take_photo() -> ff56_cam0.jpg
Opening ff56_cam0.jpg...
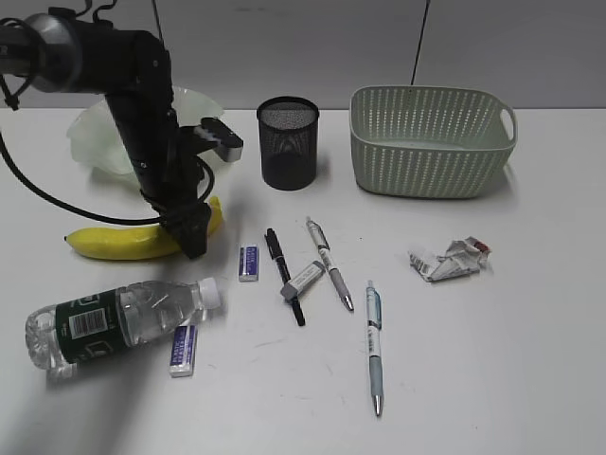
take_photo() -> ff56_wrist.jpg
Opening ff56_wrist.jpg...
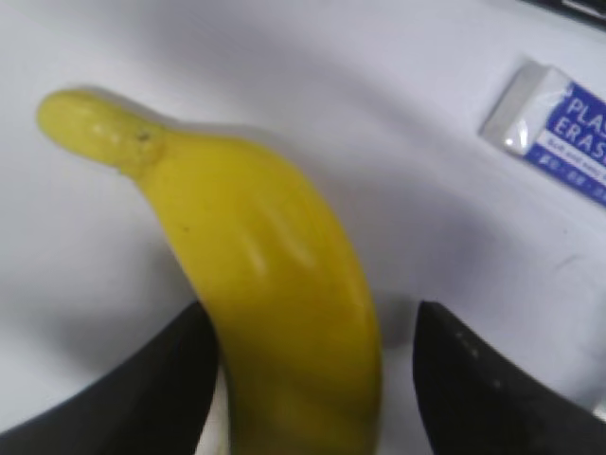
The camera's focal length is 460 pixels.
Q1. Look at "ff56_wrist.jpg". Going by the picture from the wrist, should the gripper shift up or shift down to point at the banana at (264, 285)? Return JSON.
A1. {"answer": "up"}

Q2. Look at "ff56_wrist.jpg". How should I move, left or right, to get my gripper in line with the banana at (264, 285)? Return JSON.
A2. {"answer": "left"}

